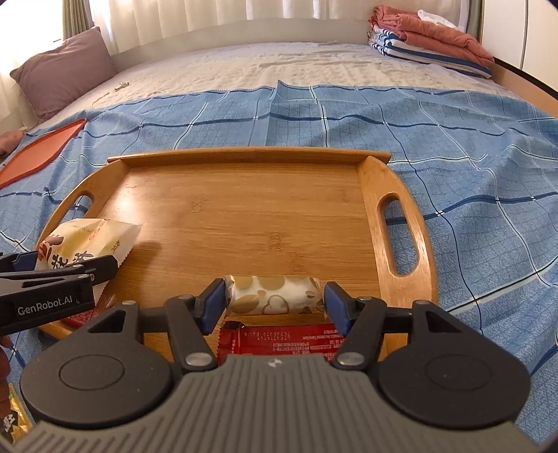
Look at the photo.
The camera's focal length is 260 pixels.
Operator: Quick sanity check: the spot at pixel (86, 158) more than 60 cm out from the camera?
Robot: No.
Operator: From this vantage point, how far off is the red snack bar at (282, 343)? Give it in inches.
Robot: 5.5
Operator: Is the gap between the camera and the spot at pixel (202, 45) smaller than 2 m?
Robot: Yes.
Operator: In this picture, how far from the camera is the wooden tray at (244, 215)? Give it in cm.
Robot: 23.6
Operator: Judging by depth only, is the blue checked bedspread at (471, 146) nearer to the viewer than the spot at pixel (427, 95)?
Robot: Yes.
